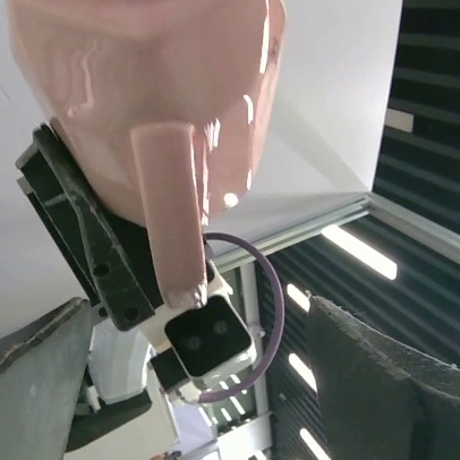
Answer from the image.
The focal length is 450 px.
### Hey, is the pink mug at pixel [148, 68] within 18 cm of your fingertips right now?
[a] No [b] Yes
[b] Yes

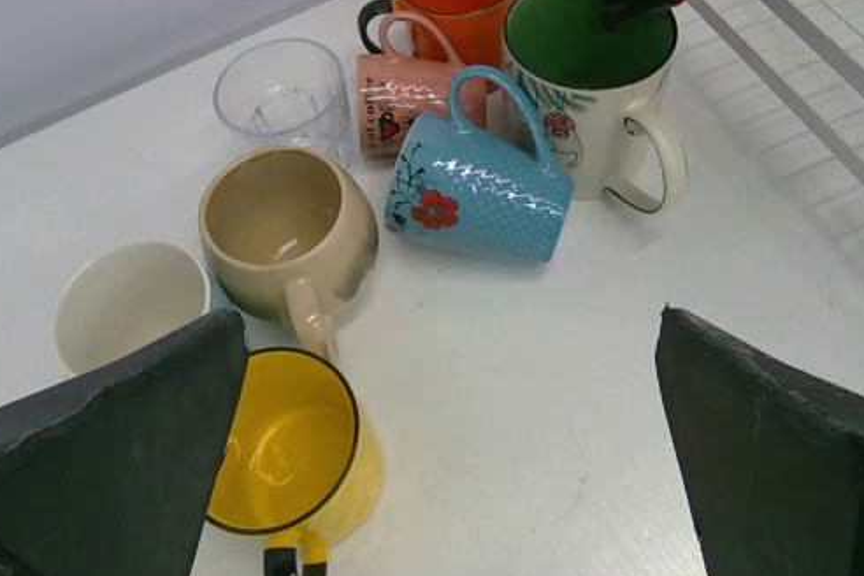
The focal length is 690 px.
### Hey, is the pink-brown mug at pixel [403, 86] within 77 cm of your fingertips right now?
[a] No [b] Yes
[b] Yes

